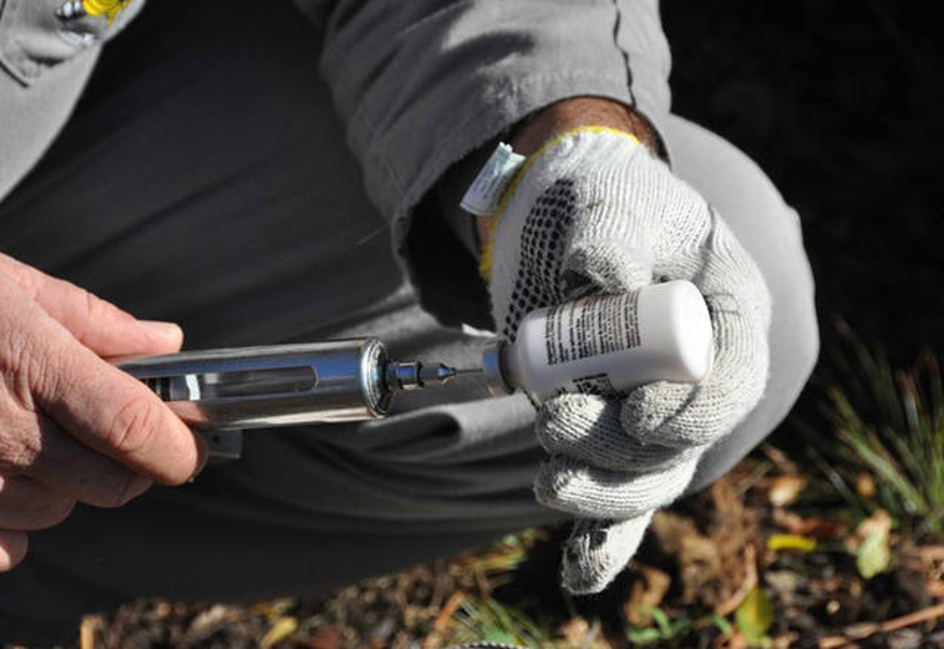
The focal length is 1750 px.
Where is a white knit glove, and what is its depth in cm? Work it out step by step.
Position in the image: (621, 251)
Opposite edges: (608, 132), (608, 583)
Size in pixels = 583 - 132 = 451 px
Actual size: about 18.1 cm
Depth = focal length * actual size / size in pixels = 1750 * 18.1 / 451 = 70.2 cm
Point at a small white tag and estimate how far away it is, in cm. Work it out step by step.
Position in the image: (491, 182)
Opposite edges: (472, 213), (512, 151)
Size in pixels = sqrt((512 - 472)^2 + (213 - 151)^2) = 74 px
Actual size: about 3.2 cm
Depth = focal length * actual size / size in pixels = 1750 * 3.2 / 74 = 75.7 cm
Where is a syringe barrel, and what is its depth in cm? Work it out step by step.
Position in the image: (270, 382)
Opposite edges: (126, 370), (385, 382)
Size in pixels = sqrt((385 - 126)^2 + (382 - 370)^2) = 259 px
Actual size: about 10.4 cm
Depth = focal length * actual size / size in pixels = 1750 * 10.4 / 259 = 70.3 cm
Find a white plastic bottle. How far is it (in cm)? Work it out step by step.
Position in the image: (606, 345)
Opposite edges: (486, 369), (710, 325)
Size in pixels = sqrt((710 - 486)^2 + (369 - 325)^2) = 228 px
Actual size: about 8.7 cm
Depth = focal length * actual size / size in pixels = 1750 * 8.7 / 228 = 66.8 cm
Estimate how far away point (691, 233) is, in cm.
72.0
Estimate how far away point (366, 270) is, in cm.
85.3
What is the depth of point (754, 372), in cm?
69.1
